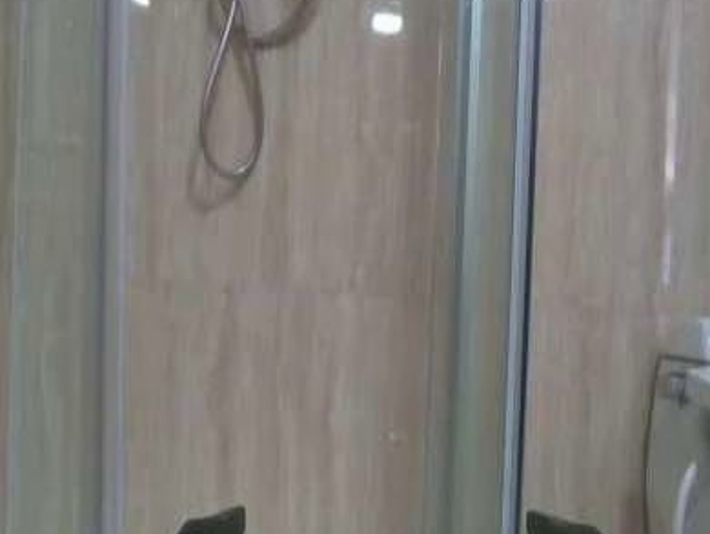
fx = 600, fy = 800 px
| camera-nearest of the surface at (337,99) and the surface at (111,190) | the surface at (111,190) |
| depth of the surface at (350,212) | 44.3 inches |
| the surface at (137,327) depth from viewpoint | 42.0 inches |
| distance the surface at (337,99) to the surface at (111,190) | 31.7 inches |
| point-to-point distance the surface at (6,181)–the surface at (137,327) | 11.2 inches |
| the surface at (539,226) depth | 45.4 inches |
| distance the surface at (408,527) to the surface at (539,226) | 19.5 inches |
